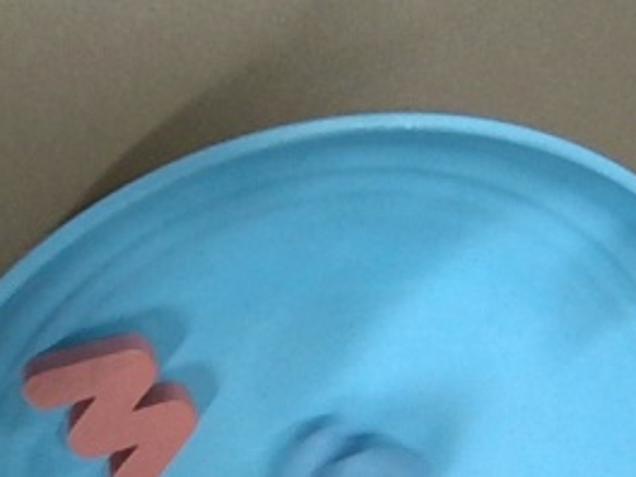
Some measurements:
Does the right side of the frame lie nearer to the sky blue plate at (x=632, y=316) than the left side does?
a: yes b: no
a
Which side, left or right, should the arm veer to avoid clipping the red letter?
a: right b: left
a
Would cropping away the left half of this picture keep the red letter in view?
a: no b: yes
a
